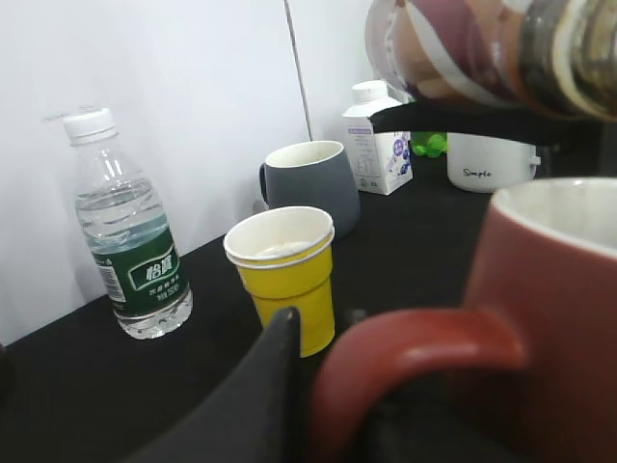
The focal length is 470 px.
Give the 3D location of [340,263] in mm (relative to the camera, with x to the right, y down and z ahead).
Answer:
(28, 43, 420)

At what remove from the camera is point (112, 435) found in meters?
0.284

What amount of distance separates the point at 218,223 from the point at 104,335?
17.4cm

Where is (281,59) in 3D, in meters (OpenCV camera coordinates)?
(-0.032, -0.179, 0.548)

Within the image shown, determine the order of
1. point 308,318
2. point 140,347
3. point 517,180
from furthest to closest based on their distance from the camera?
1. point 517,180
2. point 140,347
3. point 308,318

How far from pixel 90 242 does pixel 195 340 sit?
0.105 meters

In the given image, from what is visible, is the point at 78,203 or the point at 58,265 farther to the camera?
the point at 58,265

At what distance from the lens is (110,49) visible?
0.417 meters

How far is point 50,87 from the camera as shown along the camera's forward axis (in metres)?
0.390

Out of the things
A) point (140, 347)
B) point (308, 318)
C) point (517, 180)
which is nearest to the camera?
point (308, 318)

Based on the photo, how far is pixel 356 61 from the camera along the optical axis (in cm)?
63.9

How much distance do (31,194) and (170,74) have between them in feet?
0.539

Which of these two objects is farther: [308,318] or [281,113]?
[281,113]

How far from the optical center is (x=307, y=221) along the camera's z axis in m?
0.333

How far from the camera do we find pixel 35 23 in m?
0.376

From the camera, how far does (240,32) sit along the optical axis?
19.85 inches

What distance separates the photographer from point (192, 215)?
497 mm

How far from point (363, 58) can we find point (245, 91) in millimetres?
209

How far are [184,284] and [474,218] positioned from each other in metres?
0.271

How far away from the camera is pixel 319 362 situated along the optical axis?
12.12 inches

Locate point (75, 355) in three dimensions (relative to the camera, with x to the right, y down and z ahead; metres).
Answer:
(-0.178, 0.107, 0.367)

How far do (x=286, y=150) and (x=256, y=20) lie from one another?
5.86 inches

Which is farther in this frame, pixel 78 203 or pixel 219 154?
pixel 219 154
